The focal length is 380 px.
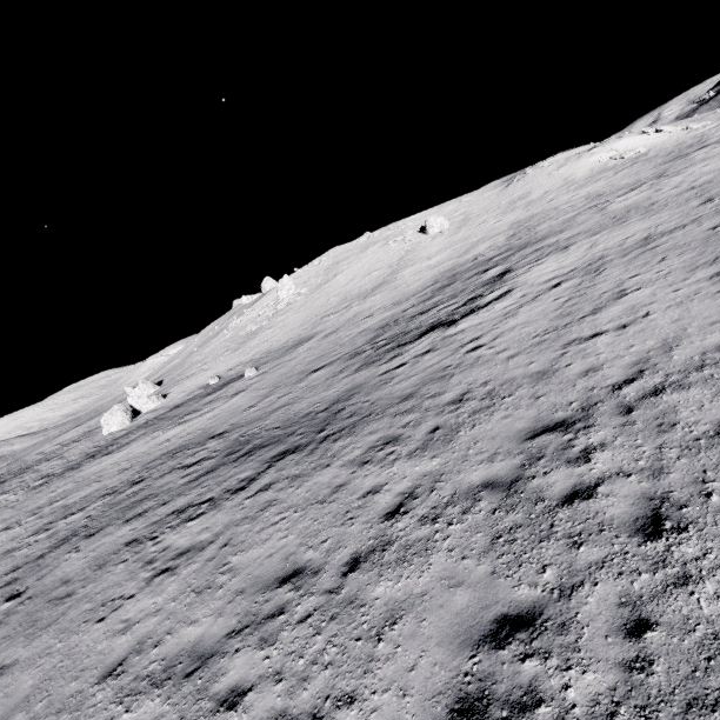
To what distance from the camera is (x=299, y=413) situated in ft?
52.7

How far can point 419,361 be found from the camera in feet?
49.3

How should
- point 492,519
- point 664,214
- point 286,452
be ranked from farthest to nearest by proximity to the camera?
point 664,214 > point 286,452 > point 492,519

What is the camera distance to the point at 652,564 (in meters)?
4.39

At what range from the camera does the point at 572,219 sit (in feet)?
93.3

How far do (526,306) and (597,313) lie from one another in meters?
3.79

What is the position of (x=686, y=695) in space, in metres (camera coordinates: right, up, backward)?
(2.86, -2.95, -3.30)

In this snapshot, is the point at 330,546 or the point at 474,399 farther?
the point at 474,399

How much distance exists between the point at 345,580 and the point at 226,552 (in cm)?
385

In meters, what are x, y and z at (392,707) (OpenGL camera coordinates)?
(0.37, -3.92, -4.29)

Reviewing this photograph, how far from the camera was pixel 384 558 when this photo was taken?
21.0ft

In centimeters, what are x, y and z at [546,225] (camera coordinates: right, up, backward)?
(1554, 1123, -3099)

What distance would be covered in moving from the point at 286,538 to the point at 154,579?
375 centimetres

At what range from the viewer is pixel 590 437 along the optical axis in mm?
6804

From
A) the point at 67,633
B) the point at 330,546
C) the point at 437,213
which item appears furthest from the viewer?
the point at 437,213

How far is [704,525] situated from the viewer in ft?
14.8

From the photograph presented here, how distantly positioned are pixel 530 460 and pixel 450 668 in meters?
3.75

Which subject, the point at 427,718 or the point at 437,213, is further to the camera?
the point at 437,213

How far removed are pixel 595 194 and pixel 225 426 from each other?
35904 mm

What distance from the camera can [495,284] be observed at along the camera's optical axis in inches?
835

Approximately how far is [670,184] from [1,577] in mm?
40970

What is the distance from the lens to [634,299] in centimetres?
1128

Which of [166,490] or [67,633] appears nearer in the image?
[67,633]
